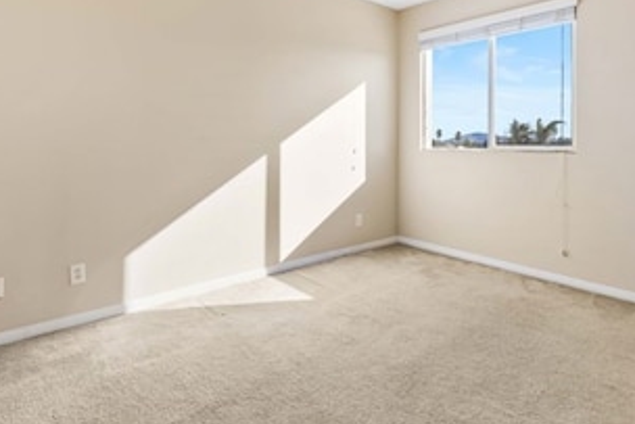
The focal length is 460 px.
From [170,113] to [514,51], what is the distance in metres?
3.05

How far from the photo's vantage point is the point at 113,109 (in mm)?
2982

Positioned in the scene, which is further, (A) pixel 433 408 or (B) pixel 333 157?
(B) pixel 333 157

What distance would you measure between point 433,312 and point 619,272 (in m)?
1.47

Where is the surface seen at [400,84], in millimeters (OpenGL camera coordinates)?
(901, 1447, -5007)

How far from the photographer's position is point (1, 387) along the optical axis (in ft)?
7.59

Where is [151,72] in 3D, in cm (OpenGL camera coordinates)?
(-117, 100, -311)

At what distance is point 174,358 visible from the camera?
8.69 feet

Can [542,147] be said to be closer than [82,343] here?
No

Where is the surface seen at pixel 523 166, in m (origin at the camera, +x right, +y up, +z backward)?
(1.77, 0.44, -4.06)

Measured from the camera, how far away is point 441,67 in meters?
4.73

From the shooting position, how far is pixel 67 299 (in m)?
2.96

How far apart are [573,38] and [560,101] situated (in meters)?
0.50

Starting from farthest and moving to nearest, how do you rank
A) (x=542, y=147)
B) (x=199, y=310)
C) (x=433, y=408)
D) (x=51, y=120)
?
(x=542, y=147)
(x=199, y=310)
(x=51, y=120)
(x=433, y=408)

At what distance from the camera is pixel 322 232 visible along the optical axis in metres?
4.53

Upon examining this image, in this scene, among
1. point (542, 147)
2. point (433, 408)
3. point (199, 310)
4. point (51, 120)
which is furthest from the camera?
point (542, 147)

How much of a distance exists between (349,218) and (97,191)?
8.18 feet

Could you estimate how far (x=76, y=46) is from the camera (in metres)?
2.75

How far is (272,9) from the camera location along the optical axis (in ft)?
12.3

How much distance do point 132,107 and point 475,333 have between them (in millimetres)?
2648

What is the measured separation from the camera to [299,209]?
4285mm

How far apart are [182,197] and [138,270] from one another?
1.92 feet
